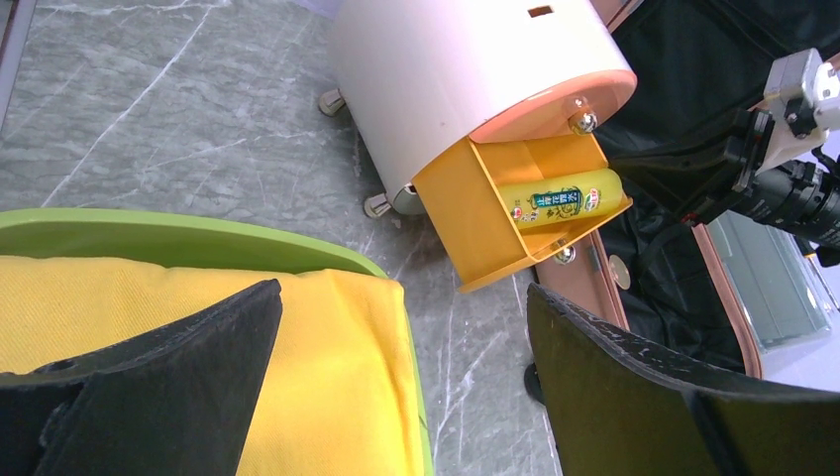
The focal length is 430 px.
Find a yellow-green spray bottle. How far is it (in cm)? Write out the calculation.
Pixel: (581, 195)
Edges: (558, 177), (565, 220)
Size in the image = √((565 − 558)² + (220 − 177)²) = 44 px
Actual size ≈ 4.1 cm
Depth = focal length × actual size ÷ size in the image = 430 × 4.1 ÷ 44 = 40.1 cm
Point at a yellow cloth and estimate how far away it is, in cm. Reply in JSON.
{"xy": [337, 423], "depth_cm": 26.5}
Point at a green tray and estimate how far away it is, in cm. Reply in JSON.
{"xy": [170, 240], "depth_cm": 25.3}
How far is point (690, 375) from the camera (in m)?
0.073
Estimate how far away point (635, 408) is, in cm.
7.5
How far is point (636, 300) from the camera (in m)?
0.715
